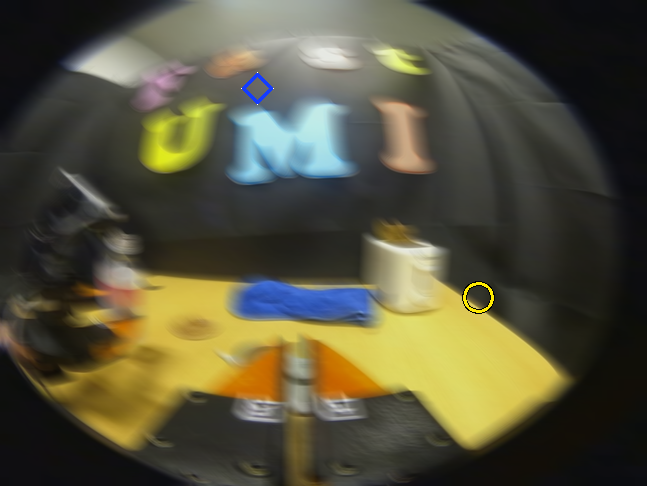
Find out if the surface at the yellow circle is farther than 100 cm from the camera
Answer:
nope
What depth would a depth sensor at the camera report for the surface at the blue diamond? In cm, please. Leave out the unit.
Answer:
56.6
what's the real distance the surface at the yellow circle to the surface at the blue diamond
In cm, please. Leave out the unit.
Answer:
118.5
